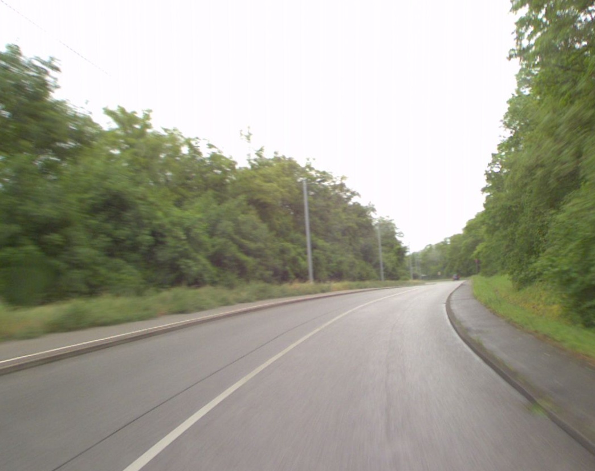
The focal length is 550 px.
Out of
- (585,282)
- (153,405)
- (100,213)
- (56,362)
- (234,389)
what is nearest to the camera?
(153,405)

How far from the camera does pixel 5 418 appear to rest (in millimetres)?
5986

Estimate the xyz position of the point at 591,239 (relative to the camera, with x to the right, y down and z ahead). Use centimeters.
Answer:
(659, 9, 1197)

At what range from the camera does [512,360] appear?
8384 mm

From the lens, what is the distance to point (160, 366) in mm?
9101

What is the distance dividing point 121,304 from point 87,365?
364 inches

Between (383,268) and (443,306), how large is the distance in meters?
54.9

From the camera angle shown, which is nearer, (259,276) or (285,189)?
(259,276)

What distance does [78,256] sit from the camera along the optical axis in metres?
20.8

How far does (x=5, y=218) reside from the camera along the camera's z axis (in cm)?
2003

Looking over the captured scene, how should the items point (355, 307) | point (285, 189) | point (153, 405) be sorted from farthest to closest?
point (285, 189), point (355, 307), point (153, 405)

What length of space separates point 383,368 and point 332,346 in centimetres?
272

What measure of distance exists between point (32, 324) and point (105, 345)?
3.02 m

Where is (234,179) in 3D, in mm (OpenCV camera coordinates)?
(-5097, -4487, 46421)

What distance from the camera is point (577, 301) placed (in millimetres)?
12609

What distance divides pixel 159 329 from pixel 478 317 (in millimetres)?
8802

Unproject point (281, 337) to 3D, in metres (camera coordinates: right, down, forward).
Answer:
(-0.36, 2.41, 13.05)

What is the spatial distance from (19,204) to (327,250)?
37581mm

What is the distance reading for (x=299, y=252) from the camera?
50.2 metres

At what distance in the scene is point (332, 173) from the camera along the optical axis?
77765 mm

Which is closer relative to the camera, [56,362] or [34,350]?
[56,362]

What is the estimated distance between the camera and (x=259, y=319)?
1777 centimetres

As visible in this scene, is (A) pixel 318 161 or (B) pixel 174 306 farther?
(A) pixel 318 161
